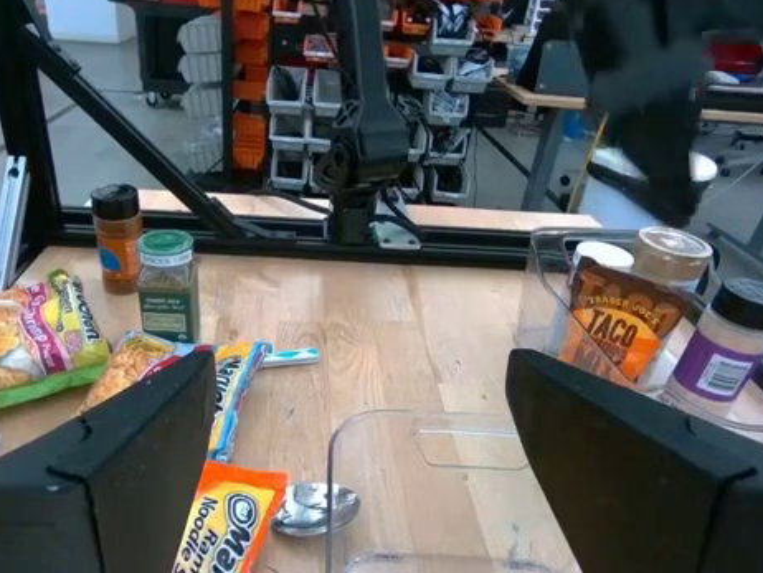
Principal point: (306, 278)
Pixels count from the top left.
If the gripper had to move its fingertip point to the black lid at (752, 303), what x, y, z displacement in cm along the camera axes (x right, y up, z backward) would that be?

31.6, 0.1, -27.8

